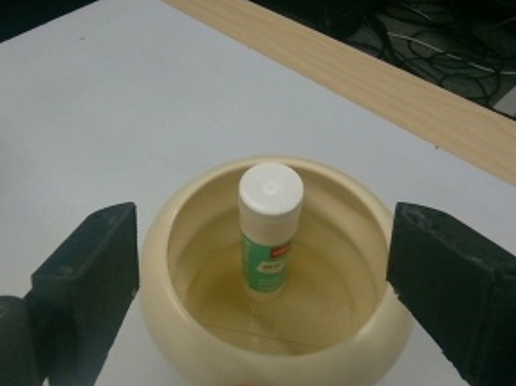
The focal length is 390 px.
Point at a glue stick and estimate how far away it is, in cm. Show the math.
Pixel: (269, 183)
Edges: (242, 231), (294, 231)
Apparent span = 294 - 242 = 52 px
Physical span: about 2.1 cm
Depth = focal length * physical span / apparent span = 390 * 2.1 / 52 = 15.8 cm
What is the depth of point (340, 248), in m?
0.176
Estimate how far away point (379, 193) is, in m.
0.273
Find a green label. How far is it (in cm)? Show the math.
Pixel: (264, 258)
Edges: (245, 263), (286, 268)
Apparent span = sqrt((286 - 245)^2 + (268 - 263)^2) = 41 px
Physical span: about 2.0 cm
Depth = focal length * physical span / apparent span = 390 * 2.0 / 41 = 19.0 cm
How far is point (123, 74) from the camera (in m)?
0.369
